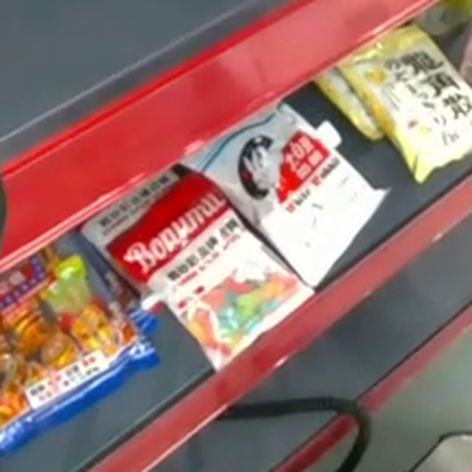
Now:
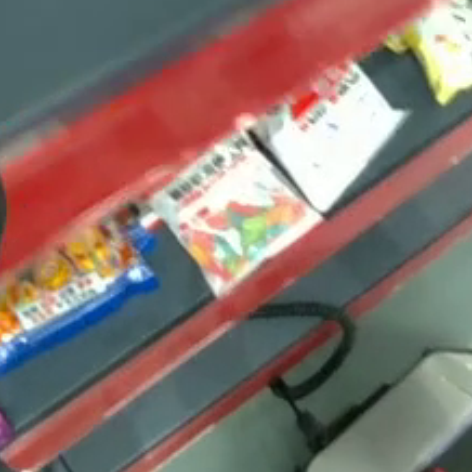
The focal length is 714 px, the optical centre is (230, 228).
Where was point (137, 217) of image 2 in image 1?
[138, 300]
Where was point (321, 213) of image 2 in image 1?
[312, 287]
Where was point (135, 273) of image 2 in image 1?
[136, 350]
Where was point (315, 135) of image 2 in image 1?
[301, 215]
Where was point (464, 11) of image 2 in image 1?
[432, 99]
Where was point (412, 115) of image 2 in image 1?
[393, 193]
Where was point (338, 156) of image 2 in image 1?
[326, 235]
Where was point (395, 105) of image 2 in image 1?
[375, 185]
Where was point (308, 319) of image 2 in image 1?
[323, 413]
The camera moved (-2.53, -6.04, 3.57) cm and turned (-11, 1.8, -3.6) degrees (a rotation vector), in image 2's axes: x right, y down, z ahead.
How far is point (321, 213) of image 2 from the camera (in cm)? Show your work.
Match in image 1: (312, 287)
Lens distortion: small
With the camera's turn undone = (312, 287) rotated by (11, -1.8, 3.6) degrees = (290, 154)
Shift in y = 154 - 213 = -59 px
Pixels from centre = 154 - 228 = -74 px
Depth = (focal length * move down - pixels from centre * move ahead) / shift = (714 * (-6.04) - (-74) * 3.57) / (-59) = (-4312.56 - (-264.18)) / (-59) = -4048.38 / (-59) = 68.6 cm
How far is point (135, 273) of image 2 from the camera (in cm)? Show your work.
Match in image 1: (136, 350)
Lens distortion: small
With the camera's turn undone = (136, 350) rotated by (11, -1.8, 3.6) degrees = (111, 205)
Shift in y = 205 - 273 = -68 px
Pixels from centre = 205 - 228 = -23 px
Depth = (focal length * move down - pixels from centre * move ahead) / shift = (714 * (-6.04) - (-23) * 3.57) / (-68) = (-4312.56 - (-82.11)) / (-68) = -4230.45 / (-68) = 62.2 cm
